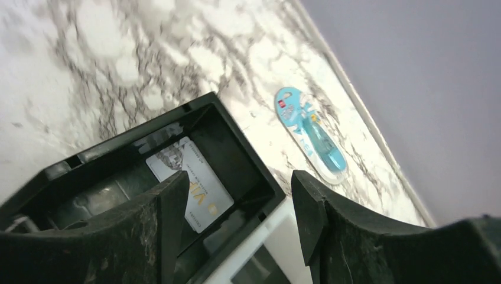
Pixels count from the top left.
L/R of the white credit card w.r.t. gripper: left
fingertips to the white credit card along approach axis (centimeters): 8.3
